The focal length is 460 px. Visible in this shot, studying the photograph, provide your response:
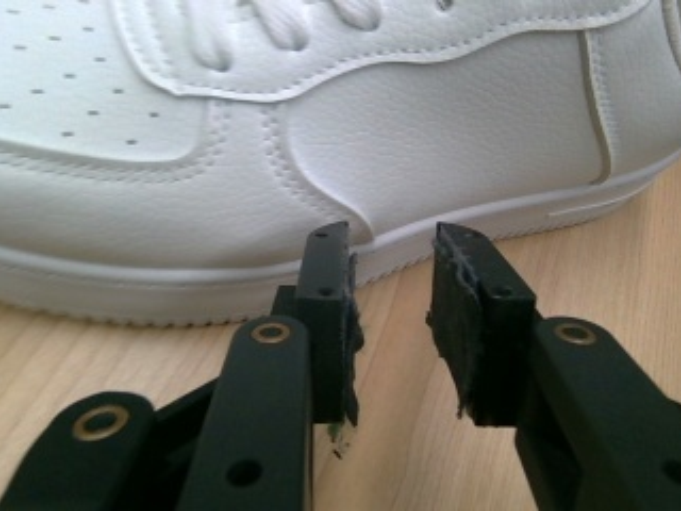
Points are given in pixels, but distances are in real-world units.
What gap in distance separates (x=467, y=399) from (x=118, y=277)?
0.085 m

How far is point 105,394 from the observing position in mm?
64

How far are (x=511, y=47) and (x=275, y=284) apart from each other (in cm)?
8.2

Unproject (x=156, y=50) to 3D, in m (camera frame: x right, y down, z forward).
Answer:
(-0.039, -0.043, 0.097)

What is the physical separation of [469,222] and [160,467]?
0.111m

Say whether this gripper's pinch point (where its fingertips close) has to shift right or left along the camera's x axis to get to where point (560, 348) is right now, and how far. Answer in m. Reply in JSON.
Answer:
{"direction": "right", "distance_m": 0.021}

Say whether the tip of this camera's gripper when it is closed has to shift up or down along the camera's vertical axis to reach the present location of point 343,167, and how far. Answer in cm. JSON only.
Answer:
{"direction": "up", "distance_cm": 2.3}

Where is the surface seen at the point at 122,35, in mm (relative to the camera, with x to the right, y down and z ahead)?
(-46, -46, 97)

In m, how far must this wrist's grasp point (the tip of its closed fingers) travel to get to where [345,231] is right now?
0.013

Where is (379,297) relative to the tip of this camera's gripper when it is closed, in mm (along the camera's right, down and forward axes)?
(2, 12, 47)

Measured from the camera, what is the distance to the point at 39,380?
124 mm

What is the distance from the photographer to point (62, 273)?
11.0cm

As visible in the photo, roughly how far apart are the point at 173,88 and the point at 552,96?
0.090 m

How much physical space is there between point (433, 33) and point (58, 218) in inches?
3.59

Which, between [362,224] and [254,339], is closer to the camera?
[254,339]

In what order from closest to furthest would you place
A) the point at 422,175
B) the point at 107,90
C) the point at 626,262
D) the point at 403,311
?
the point at 107,90
the point at 422,175
the point at 403,311
the point at 626,262

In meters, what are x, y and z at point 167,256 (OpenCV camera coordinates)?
(-0.041, 0.000, 0.110)

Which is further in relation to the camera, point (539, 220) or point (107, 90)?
point (539, 220)

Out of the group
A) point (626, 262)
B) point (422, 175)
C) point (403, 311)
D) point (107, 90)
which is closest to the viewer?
point (107, 90)

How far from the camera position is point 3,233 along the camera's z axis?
0.334 ft

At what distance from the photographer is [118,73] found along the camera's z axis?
97 millimetres

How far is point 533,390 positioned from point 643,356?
129mm

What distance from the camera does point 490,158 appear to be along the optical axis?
0.124 metres

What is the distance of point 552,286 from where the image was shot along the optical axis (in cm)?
17.7

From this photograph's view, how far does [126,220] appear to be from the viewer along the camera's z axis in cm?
10.3

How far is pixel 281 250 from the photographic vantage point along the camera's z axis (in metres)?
0.118

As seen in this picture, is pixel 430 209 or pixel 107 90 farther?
pixel 430 209
